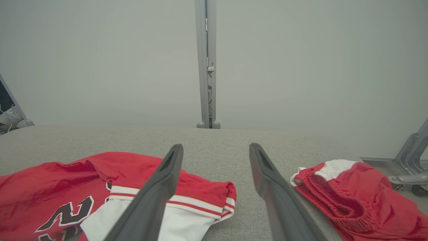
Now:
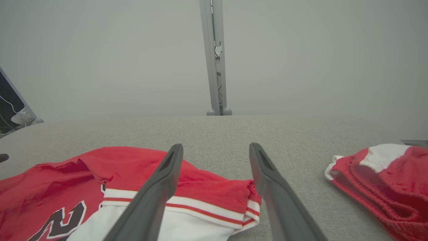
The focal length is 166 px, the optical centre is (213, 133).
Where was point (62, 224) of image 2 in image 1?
[72, 214]
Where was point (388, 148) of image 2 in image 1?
[339, 162]
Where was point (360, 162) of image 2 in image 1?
[315, 173]
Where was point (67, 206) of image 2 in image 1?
[75, 201]
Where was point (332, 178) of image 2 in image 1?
[295, 184]
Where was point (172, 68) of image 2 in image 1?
[167, 81]
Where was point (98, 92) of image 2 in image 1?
[93, 98]
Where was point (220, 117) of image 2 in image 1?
[209, 130]
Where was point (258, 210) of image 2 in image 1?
[233, 204]
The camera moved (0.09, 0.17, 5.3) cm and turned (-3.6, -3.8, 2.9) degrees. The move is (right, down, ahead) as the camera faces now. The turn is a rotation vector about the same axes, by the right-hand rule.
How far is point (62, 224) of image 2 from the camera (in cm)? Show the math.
Match in image 1: (72, 214)
Lens distortion: too large to triangulate
Estimated depth ≈ 17.0 cm
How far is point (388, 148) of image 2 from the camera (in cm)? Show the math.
Match in image 1: (339, 162)
Lens distortion: too large to triangulate
Estimated depth ≈ 21.1 cm
